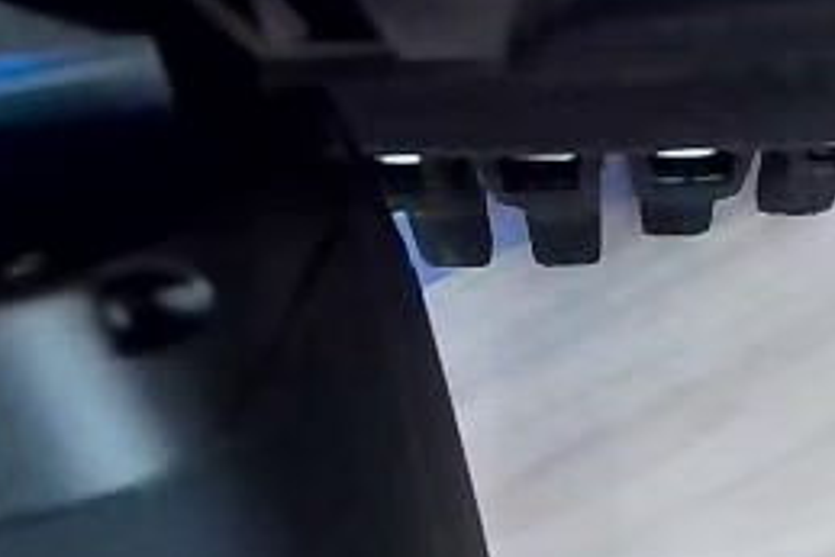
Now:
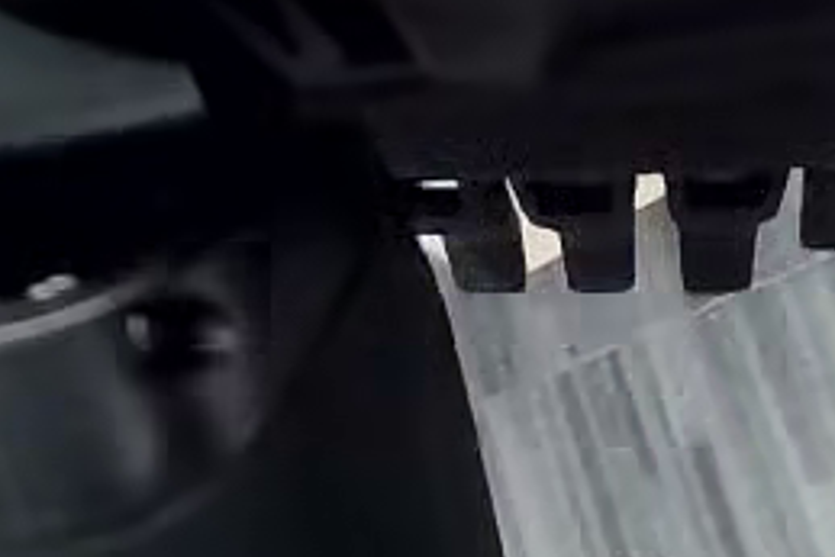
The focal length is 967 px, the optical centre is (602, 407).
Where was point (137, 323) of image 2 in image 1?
on the gripper
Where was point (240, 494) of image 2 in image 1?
on the gripper
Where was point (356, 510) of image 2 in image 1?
on the gripper
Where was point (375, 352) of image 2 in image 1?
on the gripper
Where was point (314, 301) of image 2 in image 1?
on the gripper
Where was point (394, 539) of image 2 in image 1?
on the gripper
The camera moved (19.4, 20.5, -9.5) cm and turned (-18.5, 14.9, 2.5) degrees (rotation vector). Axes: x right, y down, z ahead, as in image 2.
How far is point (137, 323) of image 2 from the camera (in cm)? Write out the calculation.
Match in image 1: it moves with the camera, so can't triangulate
Depth: about 4.6 cm
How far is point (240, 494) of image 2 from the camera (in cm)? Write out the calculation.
Match in image 1: it moves with the camera, so can't triangulate
Depth: about 5.0 cm
